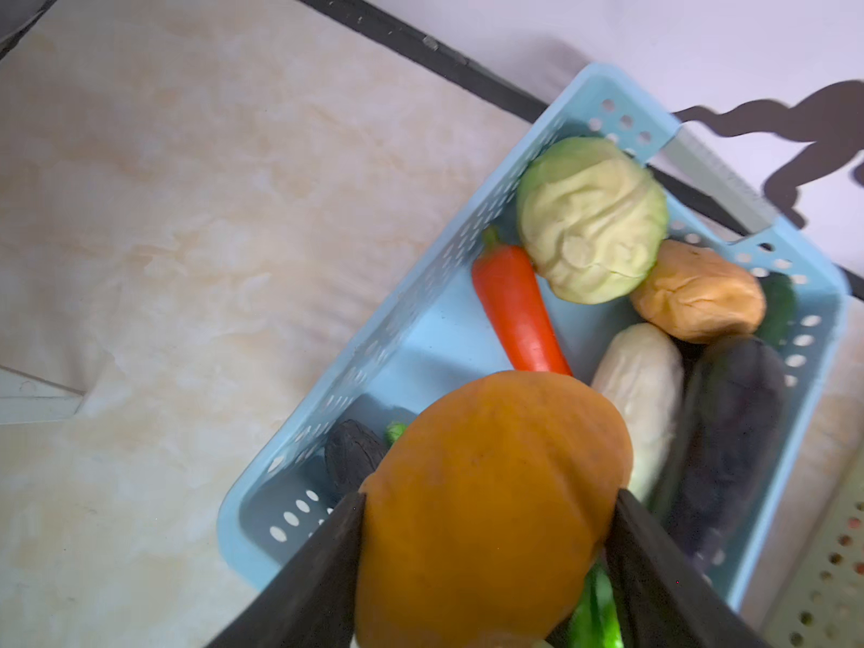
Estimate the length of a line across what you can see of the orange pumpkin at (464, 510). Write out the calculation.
Real size ≈ 5.5 cm
Edges: (365, 506), (612, 516)
Size in pixels = √((612 − 365)² + (516 − 506)²) = 247 px
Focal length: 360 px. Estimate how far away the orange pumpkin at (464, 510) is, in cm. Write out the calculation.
Distance from the camera = focal length × real size / size in pixels = 360 × 5.5 / 247 = 8.0 cm
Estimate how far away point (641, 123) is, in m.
0.22
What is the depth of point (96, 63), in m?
0.24
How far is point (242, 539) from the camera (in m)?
0.14
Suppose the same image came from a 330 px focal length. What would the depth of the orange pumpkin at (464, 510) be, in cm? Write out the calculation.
Distance from the camera = focal length × real size / size in pixels = 330 × 5.5 / 247 = 7.3 cm
